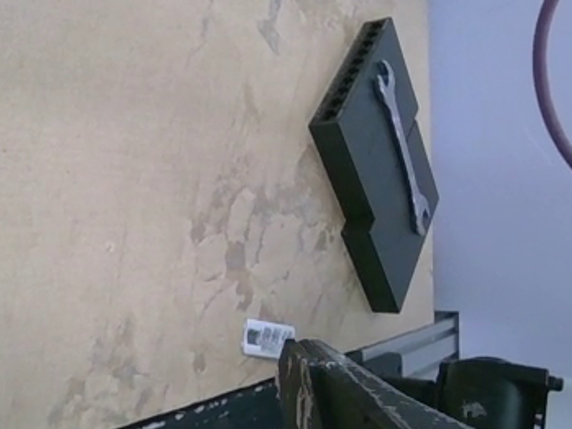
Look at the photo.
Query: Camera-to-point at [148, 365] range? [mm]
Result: Looks like 386 mm.
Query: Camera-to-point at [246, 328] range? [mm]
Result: Looks like 477 mm.
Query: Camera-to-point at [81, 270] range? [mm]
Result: Looks like 342 mm.
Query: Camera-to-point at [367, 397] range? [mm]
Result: Looks like 112 mm.
